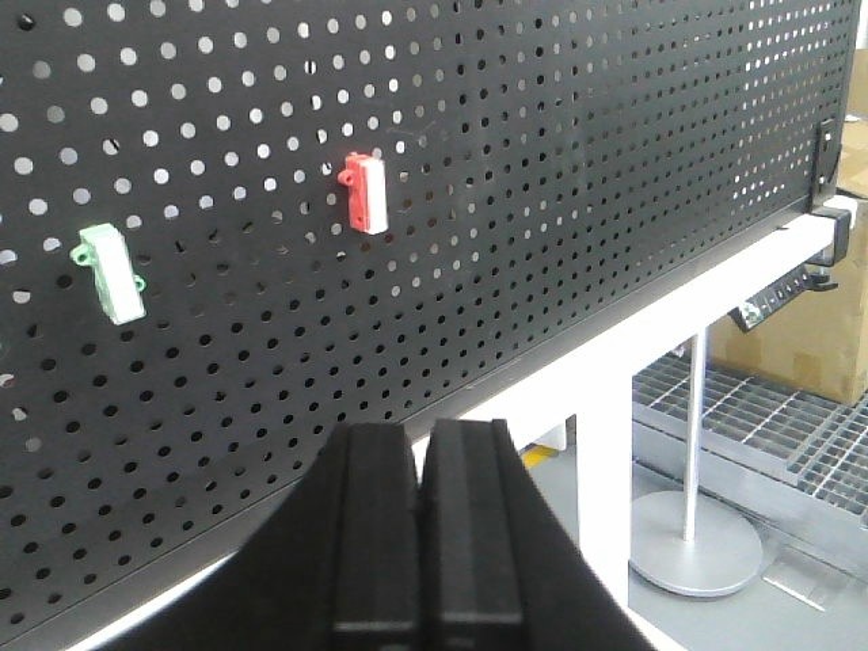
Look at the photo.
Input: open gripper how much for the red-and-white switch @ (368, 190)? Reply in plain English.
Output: That'd be about 0.7 in.
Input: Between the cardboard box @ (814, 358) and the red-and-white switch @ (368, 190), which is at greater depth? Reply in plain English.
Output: I think the cardboard box.
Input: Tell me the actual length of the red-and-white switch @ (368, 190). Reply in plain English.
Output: Roughly 1.6 in at its longest.
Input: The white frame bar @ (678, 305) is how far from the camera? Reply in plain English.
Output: 22.2 in from the camera.
